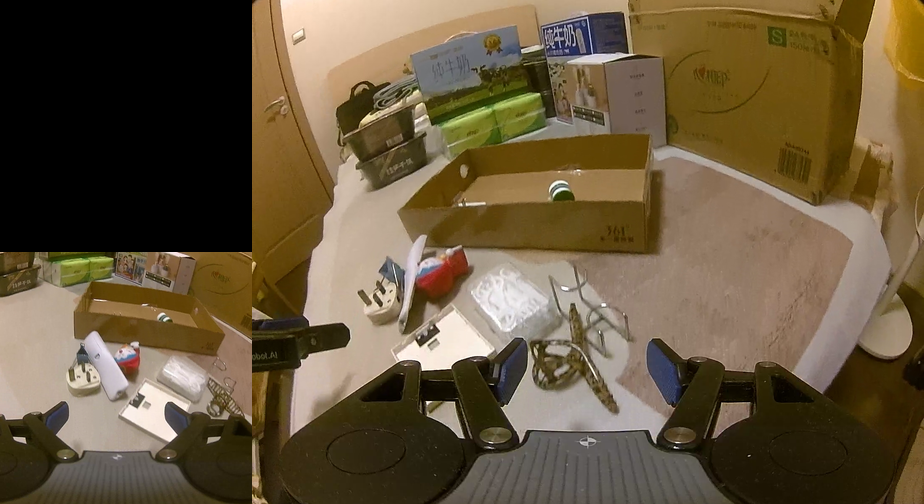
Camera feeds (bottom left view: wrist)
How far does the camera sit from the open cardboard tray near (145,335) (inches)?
Around 13.8 inches
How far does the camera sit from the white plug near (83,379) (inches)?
Around 10.2 inches
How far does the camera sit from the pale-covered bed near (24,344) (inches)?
Around 12.9 inches
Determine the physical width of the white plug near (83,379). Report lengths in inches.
Around 2.1 inches
